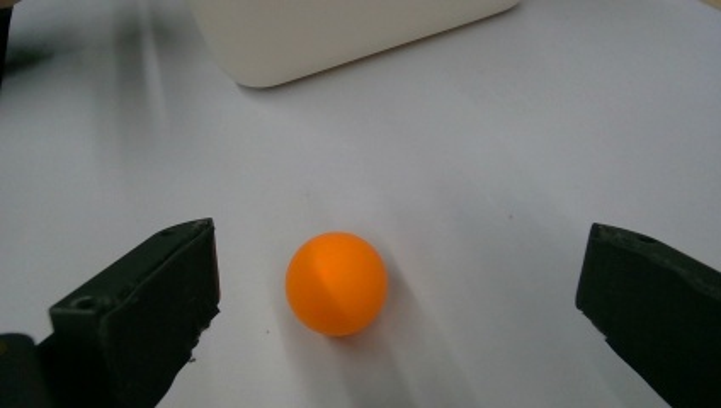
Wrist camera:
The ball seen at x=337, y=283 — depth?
Approx. 0.133 metres.
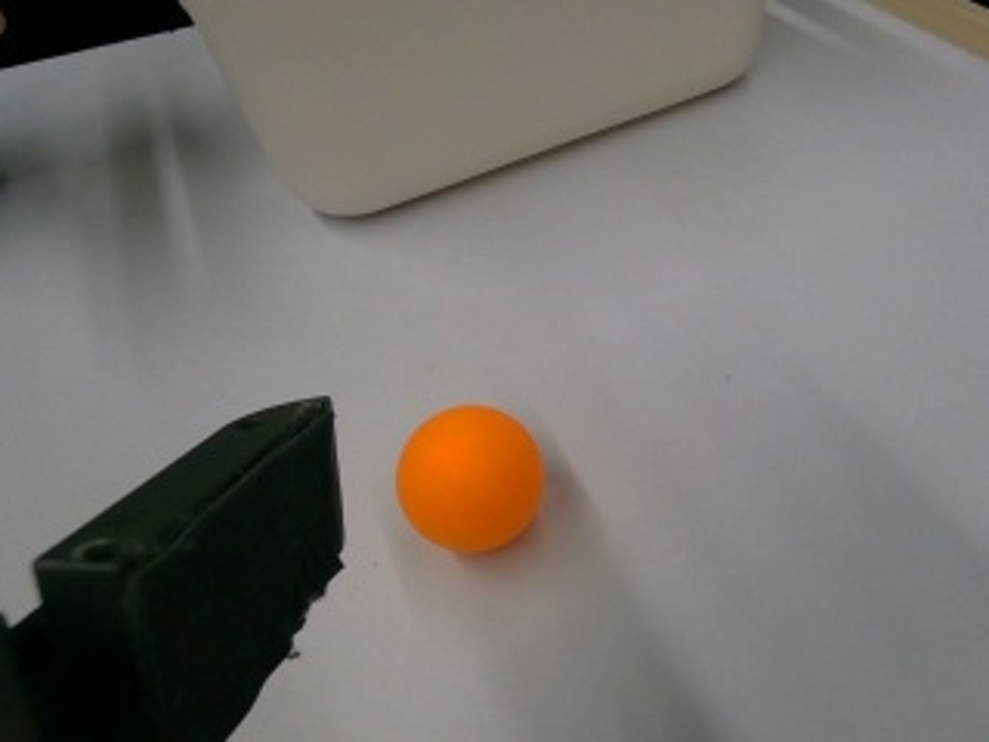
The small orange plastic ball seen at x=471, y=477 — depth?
Approx. 0.172 metres.
